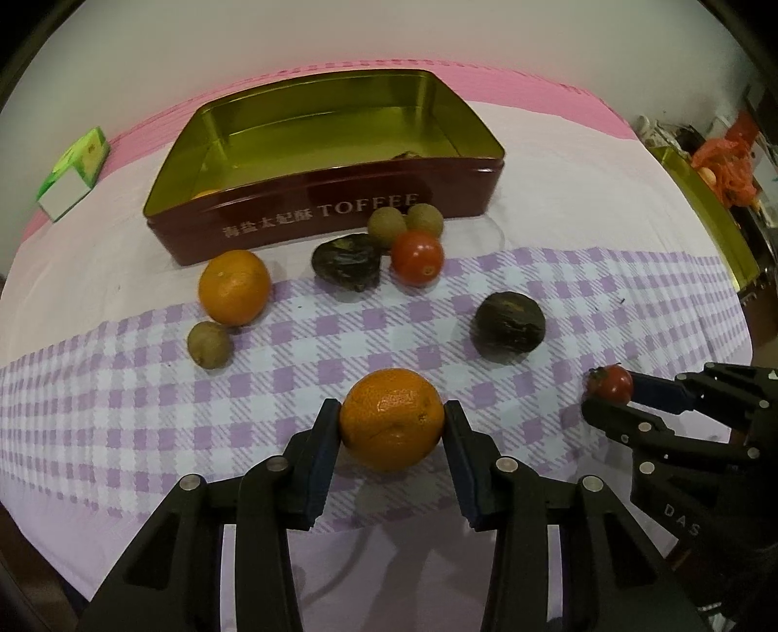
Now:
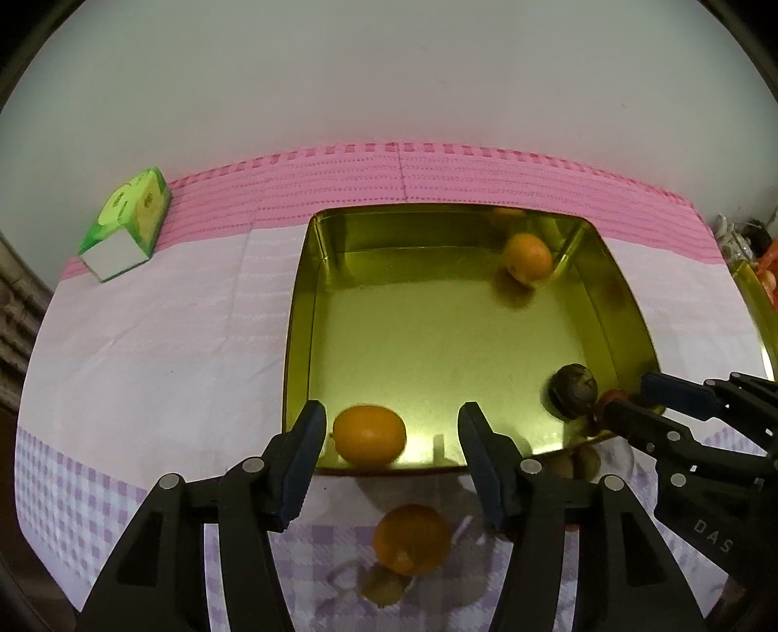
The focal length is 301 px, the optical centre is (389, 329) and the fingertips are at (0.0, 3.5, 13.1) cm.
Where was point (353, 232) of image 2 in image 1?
[236, 116]
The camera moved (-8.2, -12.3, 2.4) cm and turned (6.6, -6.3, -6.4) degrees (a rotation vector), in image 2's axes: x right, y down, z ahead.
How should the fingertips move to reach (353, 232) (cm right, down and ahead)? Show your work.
In image 1: (236, 116)
Lens distortion: too large to triangulate
Estimated depth ≈ 22.5 cm
Right of the camera ≈ -2.9 cm
Down from the camera ≈ -7.6 cm
Offset = (right, down, depth) - fingertips = (-2.9, -7.6, 22.5) - (0.0, 3.5, 13.1) = (-2.9, -11.1, 9.4) cm
If I closed now, would that point be between the fingertips? no
